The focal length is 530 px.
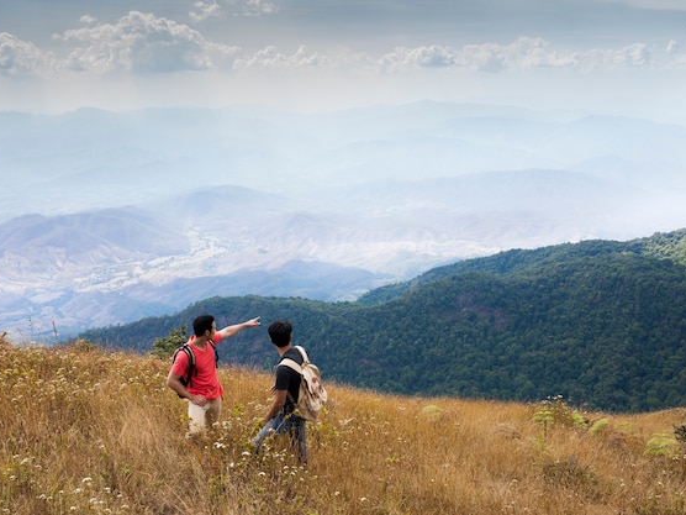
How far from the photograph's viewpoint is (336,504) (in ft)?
15.8

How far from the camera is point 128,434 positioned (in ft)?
18.9

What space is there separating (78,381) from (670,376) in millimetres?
69598

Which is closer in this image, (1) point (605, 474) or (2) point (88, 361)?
(1) point (605, 474)

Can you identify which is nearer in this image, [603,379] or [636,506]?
[636,506]

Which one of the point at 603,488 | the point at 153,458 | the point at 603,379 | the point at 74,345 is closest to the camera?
the point at 153,458

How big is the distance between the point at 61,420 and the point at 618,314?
8418 cm

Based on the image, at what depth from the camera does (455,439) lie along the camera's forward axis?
25.4 ft

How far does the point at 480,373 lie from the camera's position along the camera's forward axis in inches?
2849

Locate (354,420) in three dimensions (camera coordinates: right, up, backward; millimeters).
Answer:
(164, -2325, -7593)

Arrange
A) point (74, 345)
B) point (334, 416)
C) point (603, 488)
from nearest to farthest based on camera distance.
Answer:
point (603, 488) → point (334, 416) → point (74, 345)

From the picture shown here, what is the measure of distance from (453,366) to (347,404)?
7143 centimetres

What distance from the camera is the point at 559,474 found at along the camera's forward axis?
6.79 metres

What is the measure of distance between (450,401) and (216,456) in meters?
8.96

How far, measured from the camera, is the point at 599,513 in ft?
18.5

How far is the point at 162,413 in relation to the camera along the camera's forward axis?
6.64 m

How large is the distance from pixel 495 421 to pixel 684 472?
2.88 meters

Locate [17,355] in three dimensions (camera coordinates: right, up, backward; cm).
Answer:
(-512, -154, -823)

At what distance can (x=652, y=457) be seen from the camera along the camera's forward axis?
872cm

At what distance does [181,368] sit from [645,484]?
6.00 m

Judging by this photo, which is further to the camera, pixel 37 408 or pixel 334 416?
pixel 334 416

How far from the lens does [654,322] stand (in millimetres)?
73726

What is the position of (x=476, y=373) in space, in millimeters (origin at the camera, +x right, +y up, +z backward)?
(18023, -15664, -72284)
